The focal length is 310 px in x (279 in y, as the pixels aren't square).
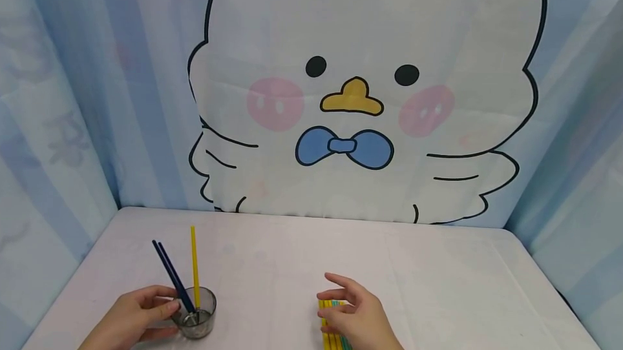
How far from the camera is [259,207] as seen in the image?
0.77 meters

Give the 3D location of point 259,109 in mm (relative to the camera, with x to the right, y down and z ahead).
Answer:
(-100, -139, 594)

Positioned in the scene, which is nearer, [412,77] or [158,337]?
[158,337]

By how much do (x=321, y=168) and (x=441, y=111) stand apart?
27.3cm

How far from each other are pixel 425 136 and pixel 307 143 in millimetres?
245

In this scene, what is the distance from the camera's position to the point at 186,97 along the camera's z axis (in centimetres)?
57.2

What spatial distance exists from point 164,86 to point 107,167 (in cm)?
30.8

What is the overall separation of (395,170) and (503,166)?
22.5cm

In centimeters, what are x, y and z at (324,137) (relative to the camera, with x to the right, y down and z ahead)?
(2.6, -9.0, 67.6)

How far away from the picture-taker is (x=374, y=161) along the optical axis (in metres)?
0.69

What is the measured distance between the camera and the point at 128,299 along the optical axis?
45.5 cm

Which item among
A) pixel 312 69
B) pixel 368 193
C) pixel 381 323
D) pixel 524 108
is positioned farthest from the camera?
pixel 368 193

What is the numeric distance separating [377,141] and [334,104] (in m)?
0.13

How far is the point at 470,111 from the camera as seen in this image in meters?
0.65

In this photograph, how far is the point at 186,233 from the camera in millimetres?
719

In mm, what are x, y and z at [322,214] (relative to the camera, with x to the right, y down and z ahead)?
(26, 111, 797)

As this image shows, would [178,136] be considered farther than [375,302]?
Yes

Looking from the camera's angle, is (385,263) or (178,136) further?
(385,263)

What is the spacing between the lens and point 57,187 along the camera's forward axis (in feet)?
1.77

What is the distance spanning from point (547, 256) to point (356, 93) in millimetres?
583

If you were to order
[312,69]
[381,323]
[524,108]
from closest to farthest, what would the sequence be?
1. [381,323]
2. [312,69]
3. [524,108]

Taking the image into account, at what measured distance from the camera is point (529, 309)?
65.2cm

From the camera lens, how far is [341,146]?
0.69 m
